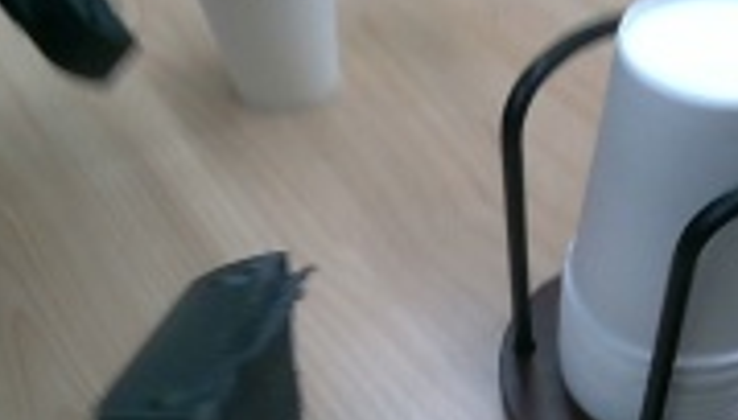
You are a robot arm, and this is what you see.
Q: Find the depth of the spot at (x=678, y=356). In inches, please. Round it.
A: 10
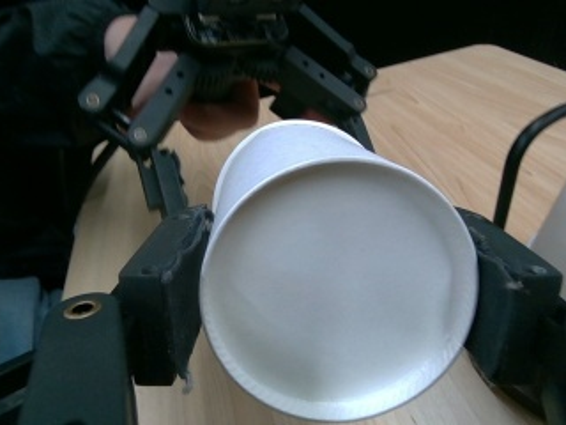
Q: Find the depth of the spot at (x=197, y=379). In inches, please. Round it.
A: 9
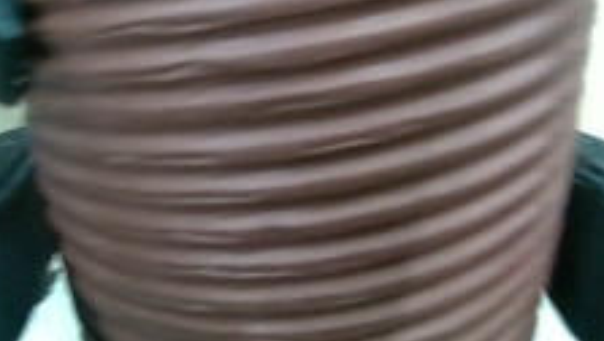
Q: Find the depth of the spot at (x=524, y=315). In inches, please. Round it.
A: 3
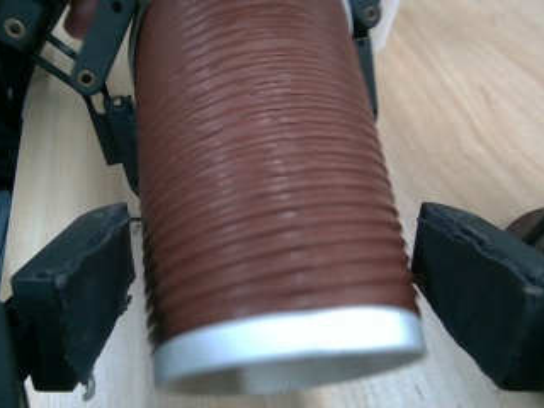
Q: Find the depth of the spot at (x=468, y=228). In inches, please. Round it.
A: 3
